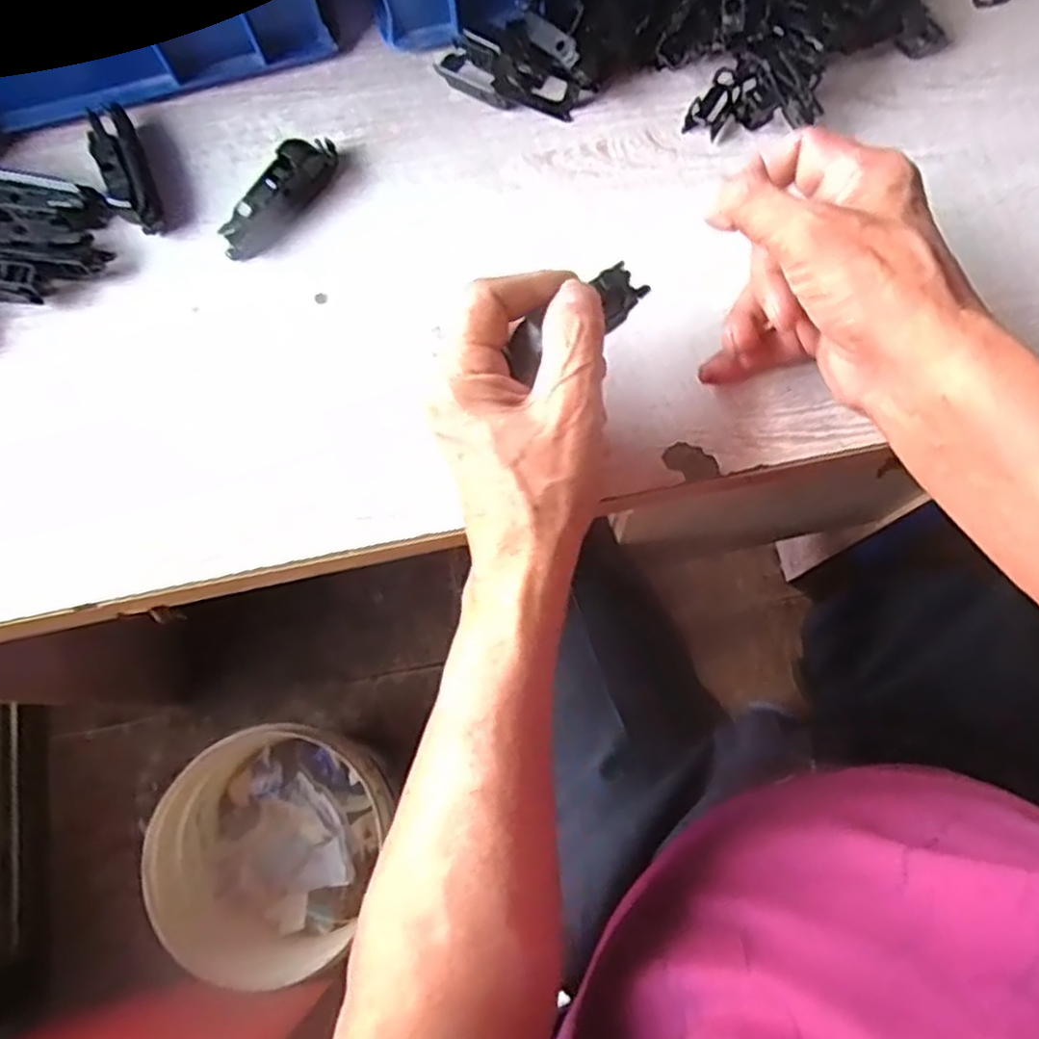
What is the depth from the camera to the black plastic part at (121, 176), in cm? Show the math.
Edges: (106, 106), (149, 234)
Real size across the view ≈ 7.2 cm
Apparent size = √((149 - 106)² + (234 - 106)²) = 135 px
Focal length ≈ 740 px
Depth = focal length · real size / apparent size = 740 · 7.2 / 135 = 39.5 cm
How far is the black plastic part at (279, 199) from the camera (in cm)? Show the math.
Edges: (325, 138), (230, 259)
Real size across the view ≈ 8.0 cm
Apparent size = √((325 - 230)² + (259 - 138)²) = 154 px
Depth = focal length · real size / apparent size = 740 · 8.0 / 154 = 38.4 cm
